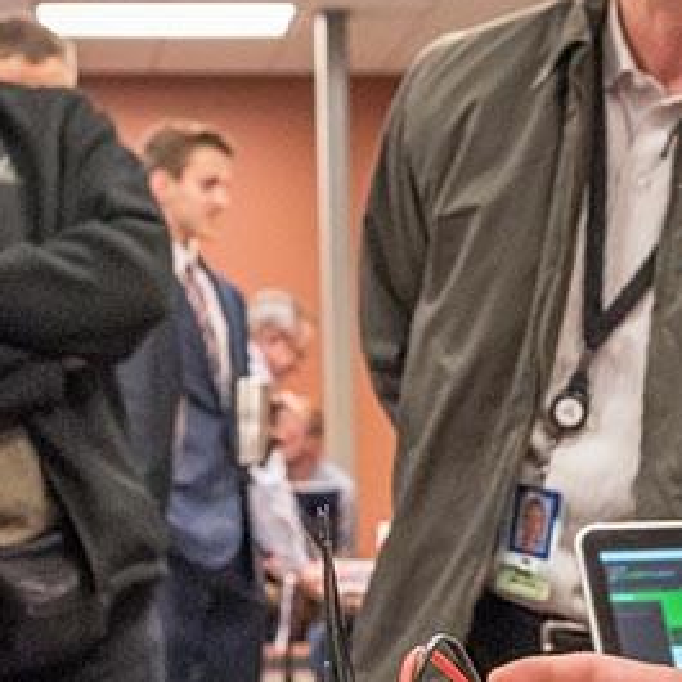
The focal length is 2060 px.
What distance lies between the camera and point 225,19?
1015 centimetres

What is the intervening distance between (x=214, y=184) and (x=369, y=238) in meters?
3.47

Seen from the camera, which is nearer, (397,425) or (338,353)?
(397,425)

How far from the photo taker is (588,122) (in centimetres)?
204

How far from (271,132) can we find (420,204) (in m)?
9.54

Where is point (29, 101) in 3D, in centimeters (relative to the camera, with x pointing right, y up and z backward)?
(-41, 32, -280)

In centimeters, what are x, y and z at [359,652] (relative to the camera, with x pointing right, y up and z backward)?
(2, -31, -206)

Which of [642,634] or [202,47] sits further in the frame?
[202,47]

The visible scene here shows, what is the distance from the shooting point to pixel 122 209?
2.75 metres

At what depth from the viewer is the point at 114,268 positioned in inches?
104

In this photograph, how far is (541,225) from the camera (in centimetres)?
202

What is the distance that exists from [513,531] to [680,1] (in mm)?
532

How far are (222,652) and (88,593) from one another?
2.36m

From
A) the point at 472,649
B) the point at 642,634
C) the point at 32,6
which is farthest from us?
the point at 32,6

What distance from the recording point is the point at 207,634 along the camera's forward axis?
15.9ft

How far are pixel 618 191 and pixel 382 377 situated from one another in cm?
40

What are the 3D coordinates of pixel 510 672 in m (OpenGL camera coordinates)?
(0.10, -0.20, -1.26)

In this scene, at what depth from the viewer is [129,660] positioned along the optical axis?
102 inches

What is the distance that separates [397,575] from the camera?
6.46ft

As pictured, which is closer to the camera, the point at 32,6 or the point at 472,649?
the point at 472,649

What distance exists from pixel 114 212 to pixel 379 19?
7593mm

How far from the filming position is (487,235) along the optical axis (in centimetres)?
203

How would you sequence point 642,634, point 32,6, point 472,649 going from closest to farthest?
point 642,634 < point 472,649 < point 32,6
